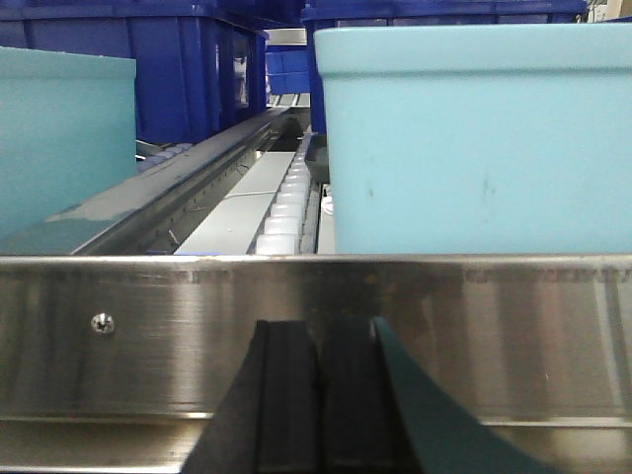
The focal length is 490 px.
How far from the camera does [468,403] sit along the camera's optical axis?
0.673ft

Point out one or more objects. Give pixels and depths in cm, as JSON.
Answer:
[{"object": "big teal box", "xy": [474, 138], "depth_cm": 21.9}]

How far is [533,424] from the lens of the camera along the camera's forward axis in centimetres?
20.7

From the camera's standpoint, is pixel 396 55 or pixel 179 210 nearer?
pixel 396 55

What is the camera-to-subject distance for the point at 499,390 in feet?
0.670

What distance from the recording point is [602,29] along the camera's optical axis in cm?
19.1

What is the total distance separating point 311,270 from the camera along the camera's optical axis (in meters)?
0.207

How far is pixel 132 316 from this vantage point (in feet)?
0.673

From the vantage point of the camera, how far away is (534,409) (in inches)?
8.08

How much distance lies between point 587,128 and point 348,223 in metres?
0.113

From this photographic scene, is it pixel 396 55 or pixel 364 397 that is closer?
pixel 364 397

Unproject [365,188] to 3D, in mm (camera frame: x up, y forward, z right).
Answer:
(15, 229, 24)

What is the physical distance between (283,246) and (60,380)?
147 mm

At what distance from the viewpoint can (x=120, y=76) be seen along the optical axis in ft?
1.356

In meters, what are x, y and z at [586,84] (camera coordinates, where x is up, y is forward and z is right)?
(0.059, 0.211, 0.116)

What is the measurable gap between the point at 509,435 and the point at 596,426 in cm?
3.8

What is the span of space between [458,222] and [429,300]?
0.143 feet

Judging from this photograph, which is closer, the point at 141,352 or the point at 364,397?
the point at 364,397
